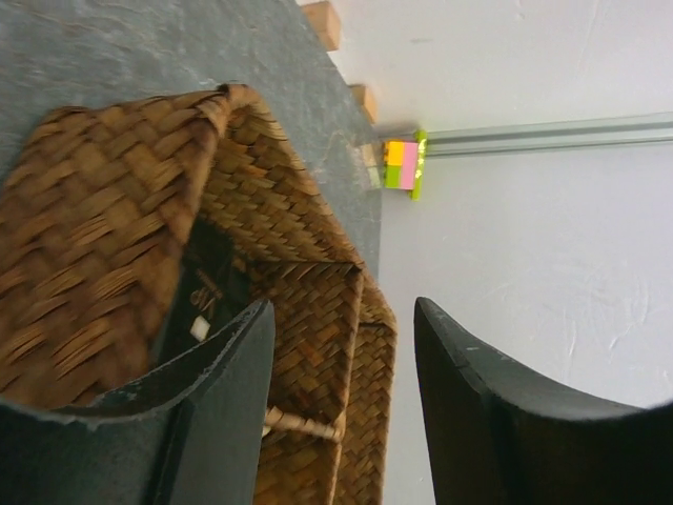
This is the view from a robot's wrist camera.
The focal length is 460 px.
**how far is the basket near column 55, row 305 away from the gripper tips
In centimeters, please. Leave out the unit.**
8.1

